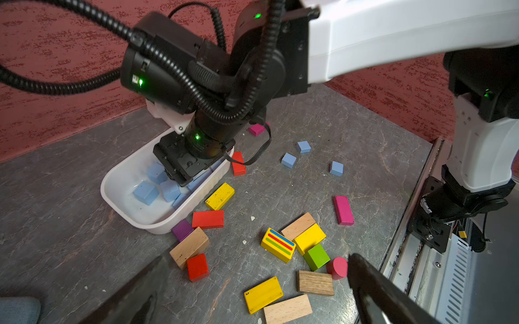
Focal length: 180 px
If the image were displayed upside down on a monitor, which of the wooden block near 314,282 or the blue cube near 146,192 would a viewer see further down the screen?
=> the blue cube
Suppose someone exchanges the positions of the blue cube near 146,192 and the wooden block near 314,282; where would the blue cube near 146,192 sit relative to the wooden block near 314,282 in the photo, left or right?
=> right
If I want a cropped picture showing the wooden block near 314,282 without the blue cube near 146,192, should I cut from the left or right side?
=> left
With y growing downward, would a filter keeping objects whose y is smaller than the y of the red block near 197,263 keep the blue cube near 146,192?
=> yes
